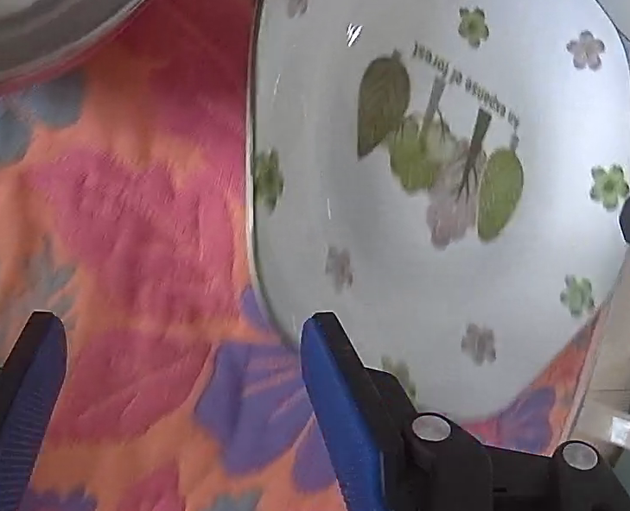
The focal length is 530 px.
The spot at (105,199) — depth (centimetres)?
17.1
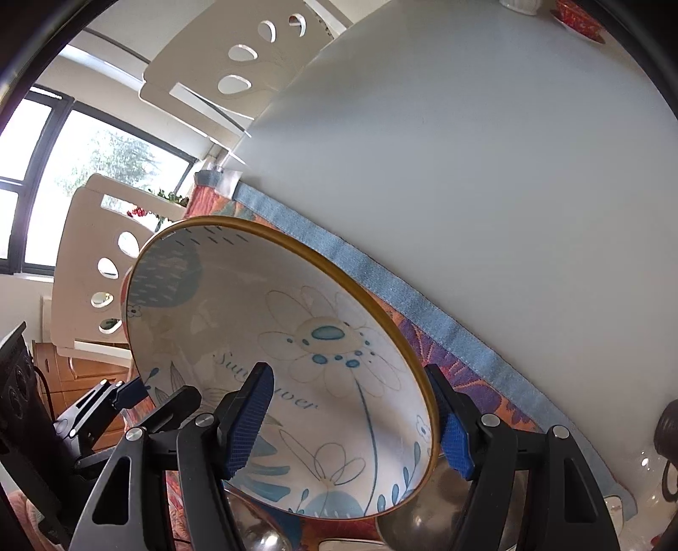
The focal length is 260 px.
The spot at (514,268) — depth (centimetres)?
18.1
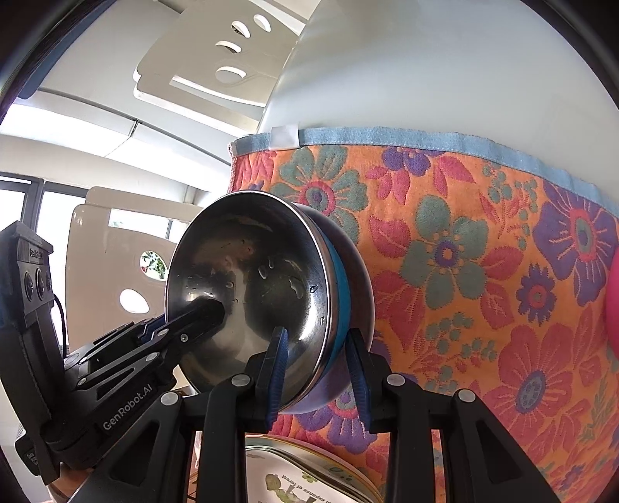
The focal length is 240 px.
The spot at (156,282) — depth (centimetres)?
30.0
